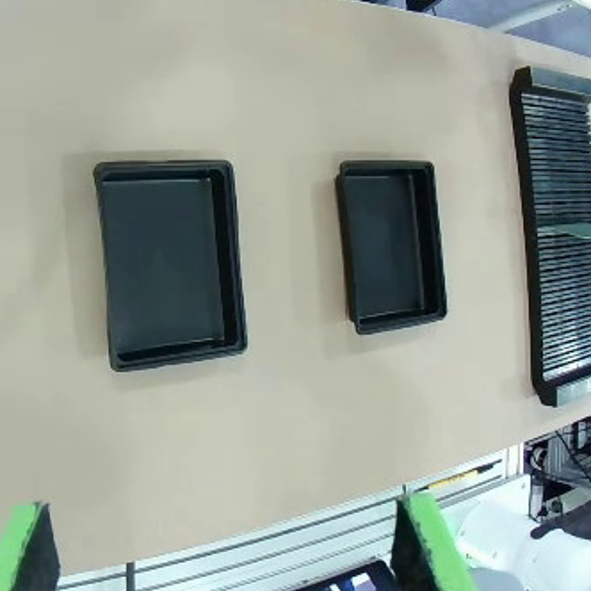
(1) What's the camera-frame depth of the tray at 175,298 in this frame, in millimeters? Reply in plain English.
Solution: In camera coordinates, the tray at 175,298 has a depth of 626 mm.
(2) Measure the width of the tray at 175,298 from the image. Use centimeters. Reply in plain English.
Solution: The tray at 175,298 is roughly 12.8 cm across.
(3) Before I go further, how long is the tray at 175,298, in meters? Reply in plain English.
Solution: The physical length of the tray at 175,298 comes to roughly 0.190 m.
